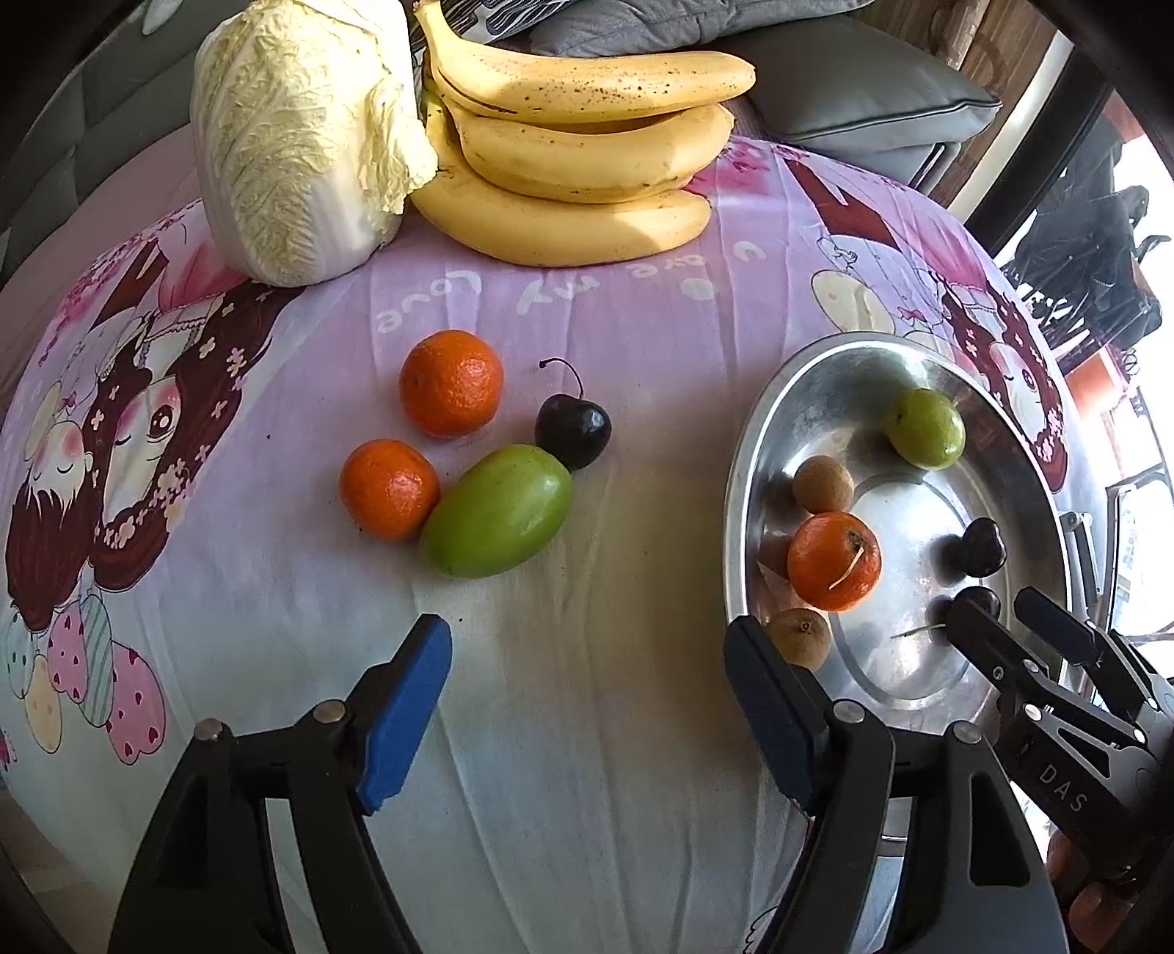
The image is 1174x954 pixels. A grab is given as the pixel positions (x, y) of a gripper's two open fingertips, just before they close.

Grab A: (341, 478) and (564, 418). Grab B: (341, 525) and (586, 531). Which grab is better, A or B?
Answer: B

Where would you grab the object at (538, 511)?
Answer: [[343, 524], [588, 508]]

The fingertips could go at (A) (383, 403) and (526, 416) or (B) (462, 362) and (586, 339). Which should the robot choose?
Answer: A

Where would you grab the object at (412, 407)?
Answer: [[382, 426], [528, 371]]

